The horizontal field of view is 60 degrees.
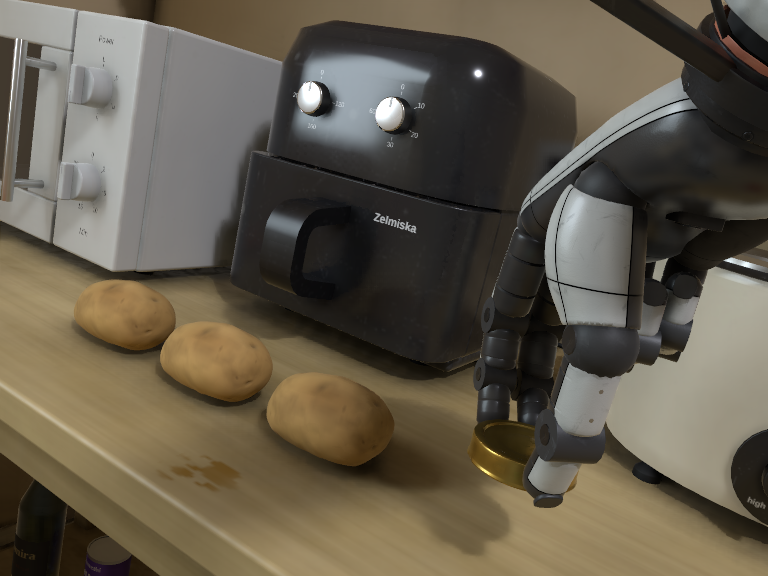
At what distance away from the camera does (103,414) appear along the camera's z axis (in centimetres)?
43.7

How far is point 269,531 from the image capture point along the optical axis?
35.5 centimetres

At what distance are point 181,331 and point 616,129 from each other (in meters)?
0.346

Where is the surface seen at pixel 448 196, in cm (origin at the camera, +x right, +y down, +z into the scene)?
(5.6, -7.9, 58.1)

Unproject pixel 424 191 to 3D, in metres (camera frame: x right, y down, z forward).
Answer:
(0.035, -0.084, 0.582)

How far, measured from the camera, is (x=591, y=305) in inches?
11.03

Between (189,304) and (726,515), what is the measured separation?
1.713ft

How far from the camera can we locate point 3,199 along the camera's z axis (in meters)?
0.719

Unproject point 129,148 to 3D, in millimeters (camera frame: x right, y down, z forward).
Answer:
(-255, -140, 672)

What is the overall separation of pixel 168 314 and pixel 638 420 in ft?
1.264

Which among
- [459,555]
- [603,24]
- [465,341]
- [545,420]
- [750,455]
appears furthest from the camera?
[603,24]

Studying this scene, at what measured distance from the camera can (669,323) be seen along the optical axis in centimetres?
33.6

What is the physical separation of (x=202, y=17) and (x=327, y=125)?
71.6cm

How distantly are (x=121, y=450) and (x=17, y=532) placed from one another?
35.26 inches

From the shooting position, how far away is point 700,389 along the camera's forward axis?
0.482 meters

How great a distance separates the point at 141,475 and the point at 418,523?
162 mm

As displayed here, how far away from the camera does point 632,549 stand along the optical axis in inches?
16.47

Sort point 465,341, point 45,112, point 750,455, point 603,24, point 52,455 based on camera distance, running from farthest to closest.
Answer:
point 603,24, point 45,112, point 465,341, point 750,455, point 52,455

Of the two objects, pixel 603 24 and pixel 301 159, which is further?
pixel 603 24

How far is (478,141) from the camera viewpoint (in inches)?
22.53

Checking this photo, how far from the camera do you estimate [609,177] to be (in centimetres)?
28.3

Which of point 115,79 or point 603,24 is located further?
point 603,24

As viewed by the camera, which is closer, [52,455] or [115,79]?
[52,455]
